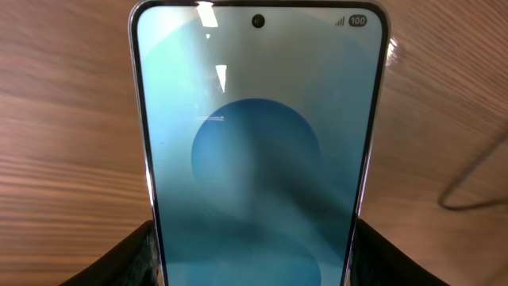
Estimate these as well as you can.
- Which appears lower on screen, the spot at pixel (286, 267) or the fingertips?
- the spot at pixel (286, 267)
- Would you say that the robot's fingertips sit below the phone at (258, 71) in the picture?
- yes
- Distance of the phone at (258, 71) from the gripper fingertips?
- ~59 millimetres
